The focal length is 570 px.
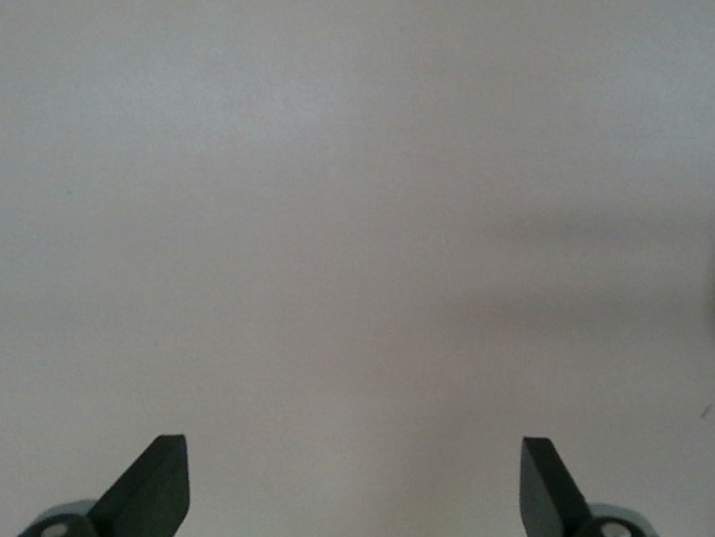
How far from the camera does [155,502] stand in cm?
13.5

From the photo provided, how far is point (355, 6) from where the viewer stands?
564mm

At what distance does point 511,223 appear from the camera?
595 mm

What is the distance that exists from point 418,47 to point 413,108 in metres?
0.06

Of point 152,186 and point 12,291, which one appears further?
point 12,291

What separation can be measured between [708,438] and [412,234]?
1.363 ft

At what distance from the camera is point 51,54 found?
60.2 cm

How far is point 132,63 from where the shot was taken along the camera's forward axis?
23.47 inches

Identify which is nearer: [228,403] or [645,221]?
[645,221]

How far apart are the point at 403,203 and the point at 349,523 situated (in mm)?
390

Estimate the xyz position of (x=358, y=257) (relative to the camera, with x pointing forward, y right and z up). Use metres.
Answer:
(0.617, 0.002, 0.012)

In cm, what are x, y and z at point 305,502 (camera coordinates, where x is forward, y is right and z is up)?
(68.5, -6.1, -28.0)

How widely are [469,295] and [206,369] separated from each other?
311mm

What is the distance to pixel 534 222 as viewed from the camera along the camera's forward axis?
593mm

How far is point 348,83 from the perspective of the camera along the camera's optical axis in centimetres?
57.9

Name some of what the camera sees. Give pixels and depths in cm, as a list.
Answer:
- table [352, 492]: 67.7 cm

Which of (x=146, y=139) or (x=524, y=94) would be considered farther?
(x=146, y=139)

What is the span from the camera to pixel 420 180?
23.34 inches
